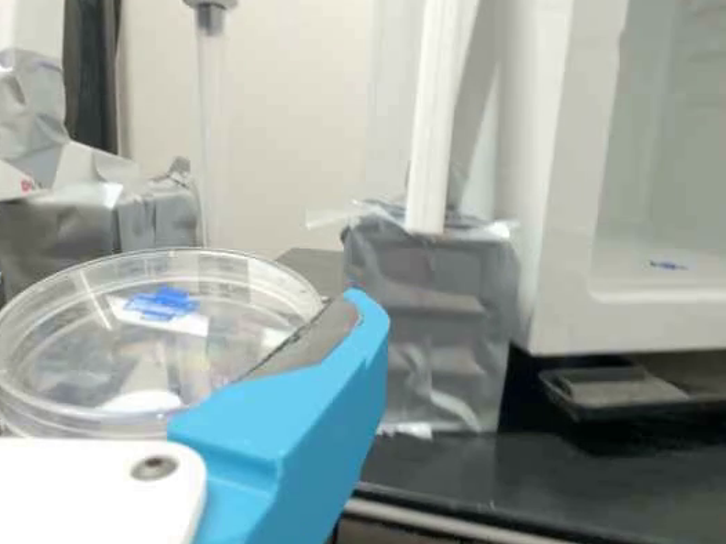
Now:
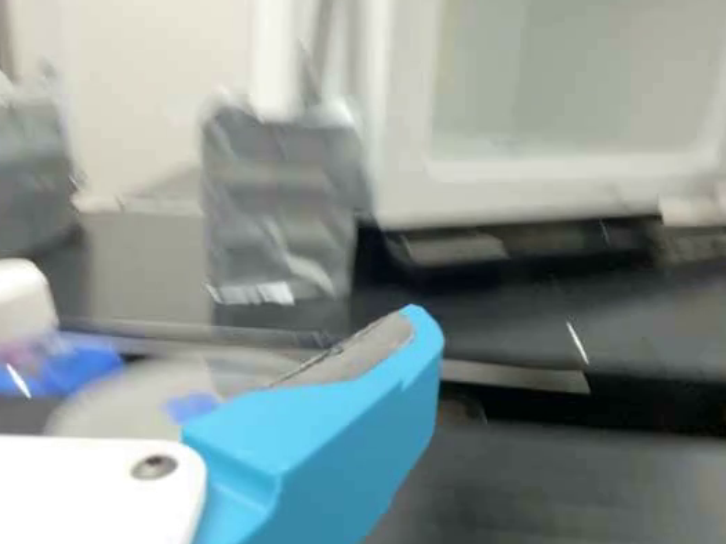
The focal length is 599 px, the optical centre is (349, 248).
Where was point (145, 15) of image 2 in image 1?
[257, 94]
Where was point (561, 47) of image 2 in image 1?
[712, 144]
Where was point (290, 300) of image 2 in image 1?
[427, 432]
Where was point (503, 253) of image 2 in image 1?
[685, 399]
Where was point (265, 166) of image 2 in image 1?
[412, 284]
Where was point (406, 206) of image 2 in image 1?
[565, 333]
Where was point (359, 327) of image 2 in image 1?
[519, 488]
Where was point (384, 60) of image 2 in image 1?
[550, 172]
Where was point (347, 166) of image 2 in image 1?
[503, 289]
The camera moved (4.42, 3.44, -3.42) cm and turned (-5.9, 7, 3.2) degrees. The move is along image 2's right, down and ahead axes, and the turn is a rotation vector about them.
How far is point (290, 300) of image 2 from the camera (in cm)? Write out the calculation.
In image 1: (427, 432)
Lens distortion: small
Without the rotation = (427, 432) rotated by (5.9, -7, -3.2) degrees = (360, 363)
Disparity in x = 360 − 290 = 70 px
Pixels from centre = 360 − 349 = 11 px
Depth = (focal length × move right − pixels from centre × move ahead) / disparity = (599 × 4.42 − 11 × (-3.42)) / 70 = (2647.58 − (-37.62)) / 70 = 2685.2 / 70 = 38.4 cm
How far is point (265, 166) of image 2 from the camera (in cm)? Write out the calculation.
In image 1: (412, 284)
Lens distortion: small
Without the rotation = (412, 284) rotated by (5.9, -7, -3.2) degrees = (339, 221)
Disparity in x = 339 − 265 = 74 px
Pixels from centre = 339 − 349 = -10 px
Depth = (focal length × move right − pixels from centre × move ahead) / disparity = (599 × 4.42 − (-10) × (-3.42)) / 74 = (2647.58 − 34.2) / 74 = 2613.38 / 74 = 35.3 cm
